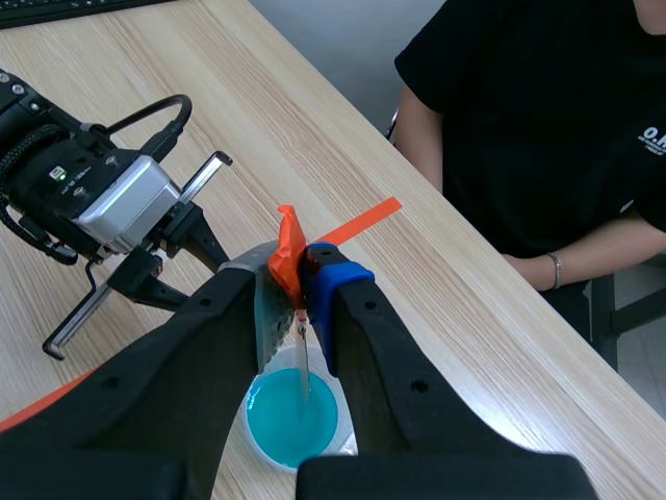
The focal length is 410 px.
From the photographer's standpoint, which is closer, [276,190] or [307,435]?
[307,435]

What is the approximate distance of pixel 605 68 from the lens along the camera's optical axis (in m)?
0.52

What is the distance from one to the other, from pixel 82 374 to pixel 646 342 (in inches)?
69.77

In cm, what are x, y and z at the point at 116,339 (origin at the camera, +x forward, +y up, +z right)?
(38.6, -8.7, -21.3)

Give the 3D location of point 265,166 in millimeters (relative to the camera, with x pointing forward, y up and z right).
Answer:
(524, 105, -94)

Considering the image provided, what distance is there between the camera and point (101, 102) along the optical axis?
52.2 cm

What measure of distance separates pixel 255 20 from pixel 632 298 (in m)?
1.61

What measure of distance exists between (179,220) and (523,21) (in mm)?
540

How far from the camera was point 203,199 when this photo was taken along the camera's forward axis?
1.577 feet

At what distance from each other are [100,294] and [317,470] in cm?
26.1

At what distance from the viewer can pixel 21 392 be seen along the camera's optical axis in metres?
0.35

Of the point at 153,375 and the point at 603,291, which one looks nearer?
the point at 153,375

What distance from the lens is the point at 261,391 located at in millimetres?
369

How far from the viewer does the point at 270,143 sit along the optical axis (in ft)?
1.79

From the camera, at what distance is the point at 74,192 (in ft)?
0.72

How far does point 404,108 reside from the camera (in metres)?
0.72

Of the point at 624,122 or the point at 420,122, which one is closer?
the point at 624,122
